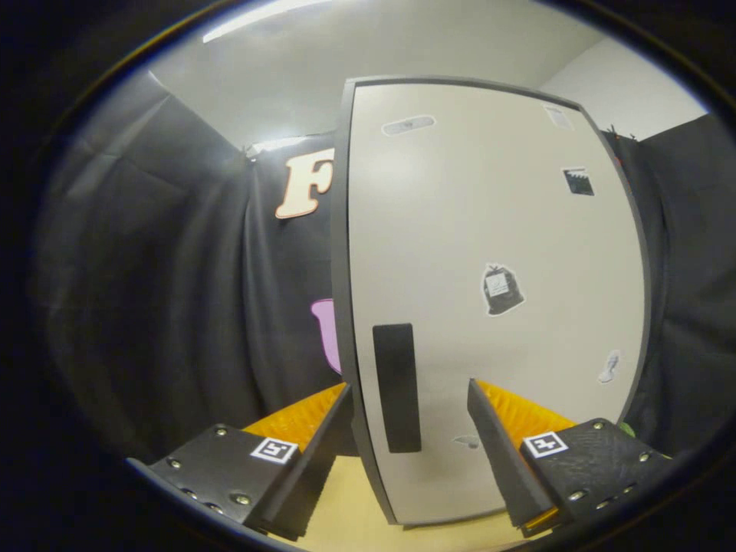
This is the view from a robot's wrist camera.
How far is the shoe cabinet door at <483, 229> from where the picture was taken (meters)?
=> 0.215
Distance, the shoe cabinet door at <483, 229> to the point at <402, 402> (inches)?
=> 8.1
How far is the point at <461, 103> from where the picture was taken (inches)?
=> 9.4
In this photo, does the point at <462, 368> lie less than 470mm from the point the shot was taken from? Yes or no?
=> yes
